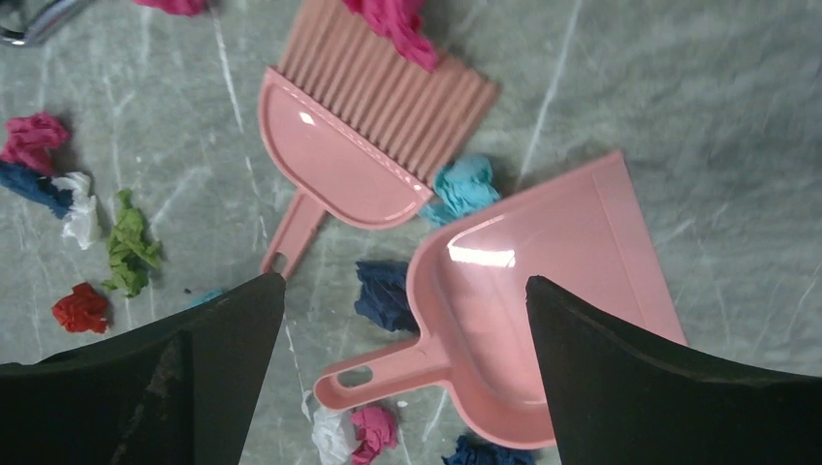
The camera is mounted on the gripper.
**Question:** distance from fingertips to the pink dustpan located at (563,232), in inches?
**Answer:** 4.4 inches.

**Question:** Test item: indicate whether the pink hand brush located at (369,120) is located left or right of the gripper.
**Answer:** Left.

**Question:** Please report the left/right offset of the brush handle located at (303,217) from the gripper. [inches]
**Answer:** 2.7 inches to the left.

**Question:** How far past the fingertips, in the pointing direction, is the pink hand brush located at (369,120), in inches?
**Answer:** 4.5 inches.

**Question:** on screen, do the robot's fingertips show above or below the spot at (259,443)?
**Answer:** Above.

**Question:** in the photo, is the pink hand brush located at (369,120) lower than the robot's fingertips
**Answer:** No.

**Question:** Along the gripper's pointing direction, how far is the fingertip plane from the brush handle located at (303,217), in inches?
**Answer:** 3.9 inches.

